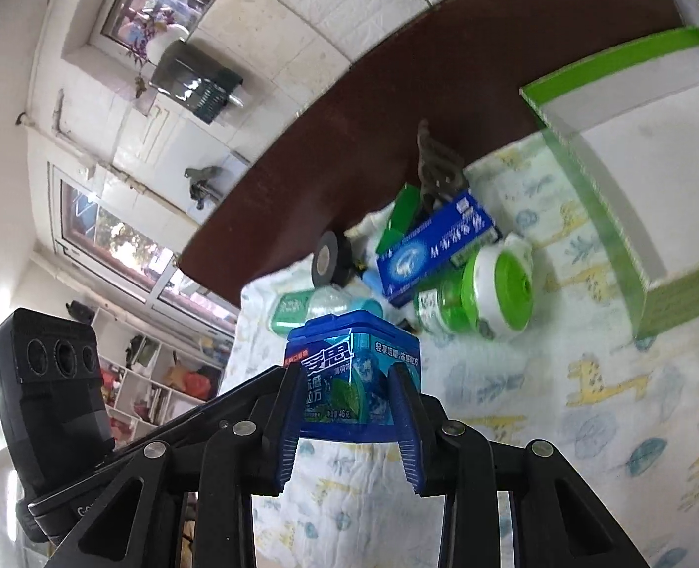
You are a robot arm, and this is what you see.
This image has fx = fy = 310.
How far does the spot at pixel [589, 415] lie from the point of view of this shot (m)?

Its depth is about 0.118 metres.

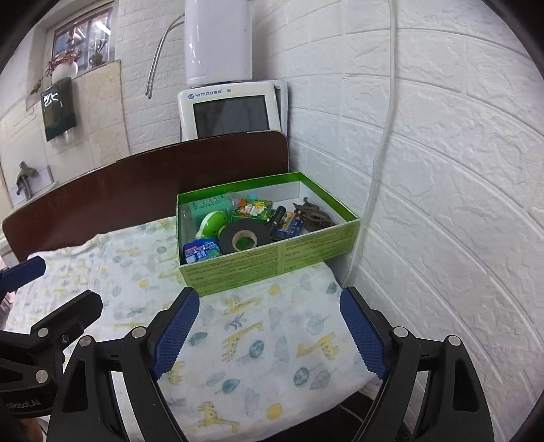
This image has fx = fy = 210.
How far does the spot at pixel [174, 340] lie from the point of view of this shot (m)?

Its depth is about 0.075 metres.

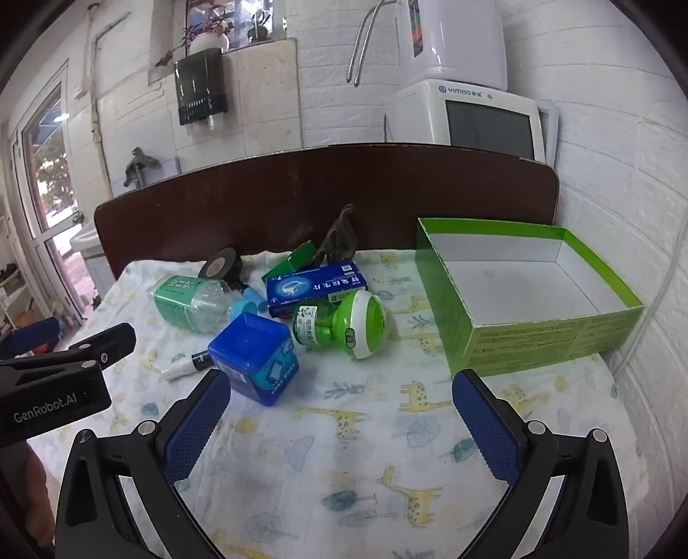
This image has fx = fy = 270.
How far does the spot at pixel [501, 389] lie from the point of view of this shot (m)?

Its depth is about 0.192 metres.

